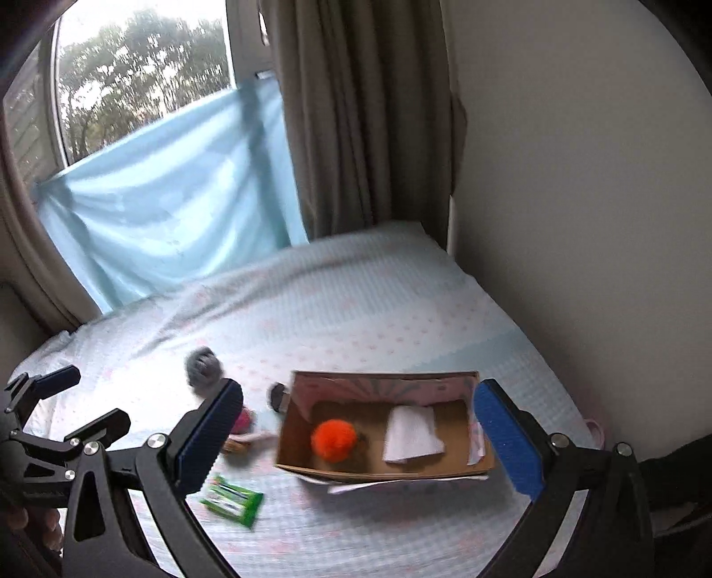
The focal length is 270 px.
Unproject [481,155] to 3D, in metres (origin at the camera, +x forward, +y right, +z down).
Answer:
(0.688, 0.390, -0.449)

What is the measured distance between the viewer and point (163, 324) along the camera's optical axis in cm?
67.8

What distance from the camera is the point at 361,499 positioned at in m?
0.359

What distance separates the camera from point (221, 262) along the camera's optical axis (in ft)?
3.449

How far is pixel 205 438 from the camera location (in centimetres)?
7.7

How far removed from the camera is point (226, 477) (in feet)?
1.288

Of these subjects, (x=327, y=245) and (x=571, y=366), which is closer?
(x=571, y=366)

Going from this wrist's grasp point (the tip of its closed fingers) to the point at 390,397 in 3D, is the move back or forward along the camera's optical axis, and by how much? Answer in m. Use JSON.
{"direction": "forward", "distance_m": 0.326}

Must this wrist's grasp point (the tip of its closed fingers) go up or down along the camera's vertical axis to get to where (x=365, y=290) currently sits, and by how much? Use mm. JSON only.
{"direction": "up", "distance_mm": 64}

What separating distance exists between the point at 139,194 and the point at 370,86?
941 mm

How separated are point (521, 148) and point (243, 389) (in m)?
0.885

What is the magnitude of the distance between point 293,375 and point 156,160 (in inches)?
37.61

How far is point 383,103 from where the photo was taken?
724mm

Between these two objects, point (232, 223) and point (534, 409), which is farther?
point (232, 223)

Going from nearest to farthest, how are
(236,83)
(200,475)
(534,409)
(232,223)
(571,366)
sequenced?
(200,475)
(534,409)
(571,366)
(236,83)
(232,223)

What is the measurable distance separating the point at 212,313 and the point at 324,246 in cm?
38.5

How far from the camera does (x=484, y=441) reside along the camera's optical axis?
32.2 cm

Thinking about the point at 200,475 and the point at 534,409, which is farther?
the point at 534,409

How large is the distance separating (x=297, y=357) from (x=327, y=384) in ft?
0.513

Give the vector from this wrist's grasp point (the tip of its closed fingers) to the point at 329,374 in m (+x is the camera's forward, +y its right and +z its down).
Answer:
(0.312, -0.043, 0.084)

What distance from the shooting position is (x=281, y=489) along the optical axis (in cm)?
38.1

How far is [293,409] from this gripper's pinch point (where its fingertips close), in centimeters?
33.9

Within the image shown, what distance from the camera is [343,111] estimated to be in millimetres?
695

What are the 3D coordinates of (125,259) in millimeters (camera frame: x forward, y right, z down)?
(879, -1015, -183)

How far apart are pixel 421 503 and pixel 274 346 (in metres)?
0.456

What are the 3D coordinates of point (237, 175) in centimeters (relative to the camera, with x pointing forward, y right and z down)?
(87.3, -43.7, -46.7)

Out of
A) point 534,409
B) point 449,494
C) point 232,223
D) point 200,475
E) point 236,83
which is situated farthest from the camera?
point 232,223
